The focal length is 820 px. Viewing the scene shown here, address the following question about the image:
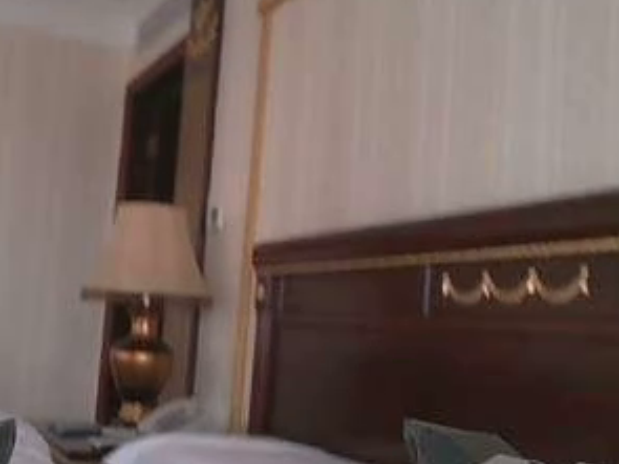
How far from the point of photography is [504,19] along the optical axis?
1.660 m

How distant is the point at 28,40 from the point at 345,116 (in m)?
2.230

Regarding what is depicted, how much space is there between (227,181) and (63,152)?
140.7 cm

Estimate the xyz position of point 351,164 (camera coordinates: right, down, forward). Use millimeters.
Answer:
(97, -165, 2075)

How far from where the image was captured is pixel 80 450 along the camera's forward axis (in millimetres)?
2101

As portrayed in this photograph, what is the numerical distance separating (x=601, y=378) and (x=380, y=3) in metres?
1.105

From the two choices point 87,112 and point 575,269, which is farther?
point 87,112

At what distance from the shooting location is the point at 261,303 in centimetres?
225.1

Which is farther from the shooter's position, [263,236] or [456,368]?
[263,236]

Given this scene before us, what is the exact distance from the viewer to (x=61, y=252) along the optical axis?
3753 millimetres

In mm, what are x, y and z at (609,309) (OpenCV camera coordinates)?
(441, 117, 1311)

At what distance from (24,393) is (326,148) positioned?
2.182m

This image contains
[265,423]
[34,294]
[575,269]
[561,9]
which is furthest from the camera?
[34,294]

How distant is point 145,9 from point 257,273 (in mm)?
2060

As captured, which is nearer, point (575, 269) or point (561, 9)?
point (575, 269)

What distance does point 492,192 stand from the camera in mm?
1623

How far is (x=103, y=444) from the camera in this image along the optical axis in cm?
214.2

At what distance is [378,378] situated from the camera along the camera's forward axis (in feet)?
5.935

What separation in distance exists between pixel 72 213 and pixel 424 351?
2.527 m

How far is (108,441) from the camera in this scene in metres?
2.179

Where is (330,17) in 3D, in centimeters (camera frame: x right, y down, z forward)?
(5.1, -57.6, 226.0)

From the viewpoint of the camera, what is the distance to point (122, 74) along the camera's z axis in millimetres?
3969

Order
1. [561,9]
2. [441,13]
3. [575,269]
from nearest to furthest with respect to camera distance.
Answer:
[575,269] → [561,9] → [441,13]
